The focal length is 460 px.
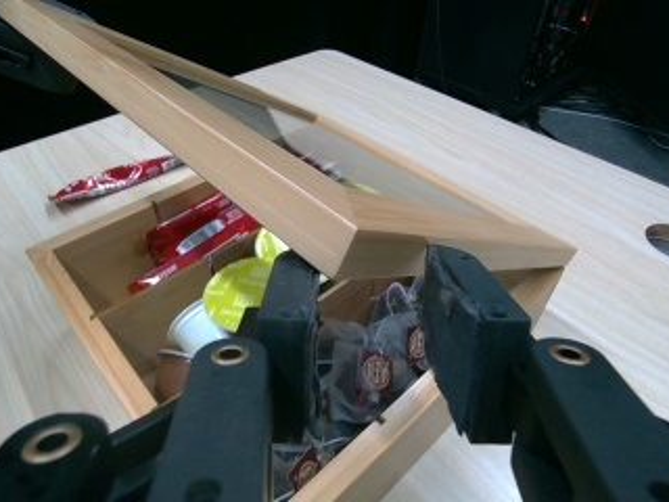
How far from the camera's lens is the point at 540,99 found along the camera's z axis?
1804 millimetres

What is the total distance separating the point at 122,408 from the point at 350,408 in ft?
0.483

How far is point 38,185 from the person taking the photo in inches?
17.58

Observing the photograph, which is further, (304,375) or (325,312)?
(325,312)

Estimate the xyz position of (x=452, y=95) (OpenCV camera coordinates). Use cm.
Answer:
(46.9, -61.8, 180.2)

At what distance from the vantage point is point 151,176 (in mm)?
454

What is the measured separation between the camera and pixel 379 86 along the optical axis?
62.3 centimetres

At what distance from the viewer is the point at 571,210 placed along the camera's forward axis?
42.8 centimetres

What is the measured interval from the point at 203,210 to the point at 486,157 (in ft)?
1.051

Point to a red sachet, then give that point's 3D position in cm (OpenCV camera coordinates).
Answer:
(113, 178), at (-21.3, -7.0, 43.7)

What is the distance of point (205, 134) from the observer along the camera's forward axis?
0.391 feet

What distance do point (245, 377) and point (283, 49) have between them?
1.649 m

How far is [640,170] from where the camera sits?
5.292 feet

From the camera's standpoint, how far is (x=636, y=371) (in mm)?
302

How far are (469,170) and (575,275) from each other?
0.159 metres

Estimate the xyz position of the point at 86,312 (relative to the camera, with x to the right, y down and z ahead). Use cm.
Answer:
(-13.0, 3.2, 23.7)

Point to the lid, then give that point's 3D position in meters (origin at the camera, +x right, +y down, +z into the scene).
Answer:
(235,174), at (-0.024, -0.019, 0.110)

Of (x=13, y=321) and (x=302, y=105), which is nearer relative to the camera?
(x=13, y=321)

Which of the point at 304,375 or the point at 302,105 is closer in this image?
the point at 304,375
